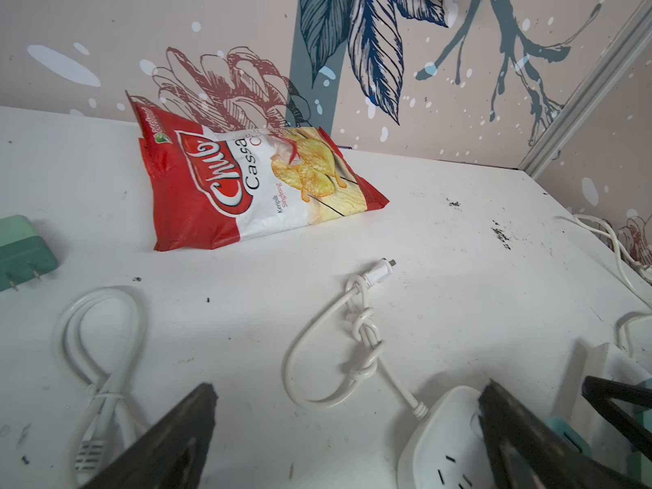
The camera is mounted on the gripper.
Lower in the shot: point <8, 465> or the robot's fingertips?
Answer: point <8, 465>
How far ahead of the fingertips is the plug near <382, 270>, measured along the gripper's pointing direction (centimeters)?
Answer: approx. 18.8 centimetres
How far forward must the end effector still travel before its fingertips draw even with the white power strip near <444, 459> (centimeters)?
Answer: approx. 4.3 centimetres
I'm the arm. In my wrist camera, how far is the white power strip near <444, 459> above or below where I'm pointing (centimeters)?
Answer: down 12.3 centimetres
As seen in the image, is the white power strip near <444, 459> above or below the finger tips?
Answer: below
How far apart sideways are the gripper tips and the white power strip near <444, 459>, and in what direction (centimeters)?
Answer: right 6.8 centimetres
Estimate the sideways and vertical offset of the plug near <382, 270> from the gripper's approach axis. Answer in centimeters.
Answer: right 4.1 centimetres, down 7.4 centimetres
